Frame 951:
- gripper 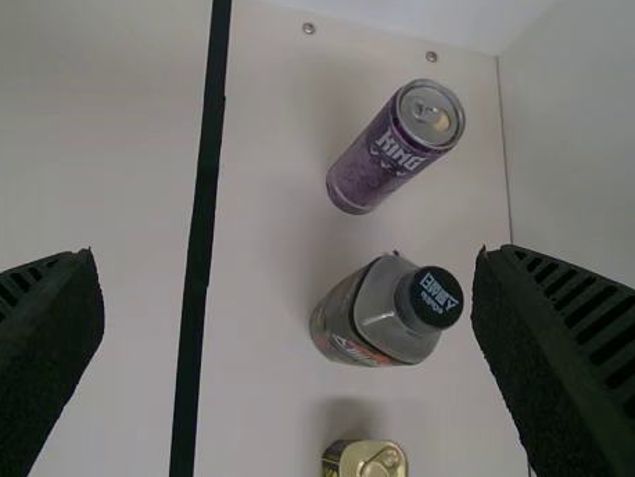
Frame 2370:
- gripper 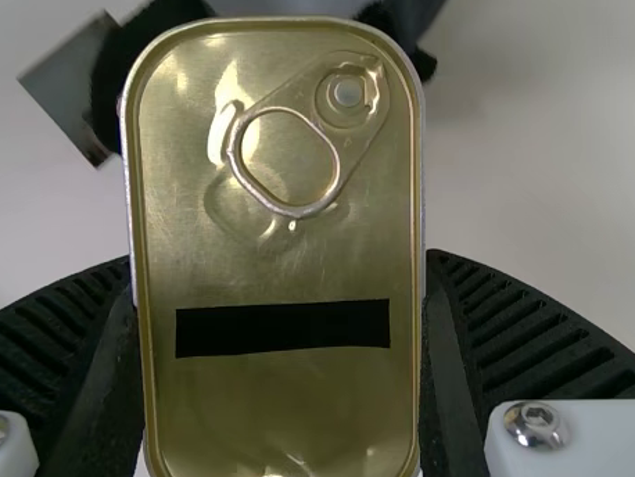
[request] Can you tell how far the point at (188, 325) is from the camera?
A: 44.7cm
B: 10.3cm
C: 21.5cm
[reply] B
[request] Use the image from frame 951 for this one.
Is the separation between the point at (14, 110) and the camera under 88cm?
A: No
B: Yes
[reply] B
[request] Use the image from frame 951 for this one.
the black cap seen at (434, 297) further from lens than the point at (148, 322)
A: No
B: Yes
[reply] A
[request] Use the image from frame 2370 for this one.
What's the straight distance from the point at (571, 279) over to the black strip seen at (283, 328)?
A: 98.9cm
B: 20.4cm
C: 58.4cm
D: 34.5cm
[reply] B
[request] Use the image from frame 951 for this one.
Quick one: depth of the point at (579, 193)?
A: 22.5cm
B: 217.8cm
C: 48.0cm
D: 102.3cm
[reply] C
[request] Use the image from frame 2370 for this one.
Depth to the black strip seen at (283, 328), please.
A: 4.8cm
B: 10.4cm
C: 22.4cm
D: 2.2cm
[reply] B
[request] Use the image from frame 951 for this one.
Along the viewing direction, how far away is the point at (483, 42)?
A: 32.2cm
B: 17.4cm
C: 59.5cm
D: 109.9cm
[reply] C
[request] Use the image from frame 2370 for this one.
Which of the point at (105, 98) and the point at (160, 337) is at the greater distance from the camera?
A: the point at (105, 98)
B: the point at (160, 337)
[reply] A
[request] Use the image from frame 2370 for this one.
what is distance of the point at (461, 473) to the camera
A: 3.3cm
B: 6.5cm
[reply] B
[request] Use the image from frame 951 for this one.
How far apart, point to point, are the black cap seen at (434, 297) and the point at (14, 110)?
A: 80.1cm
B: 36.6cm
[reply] B
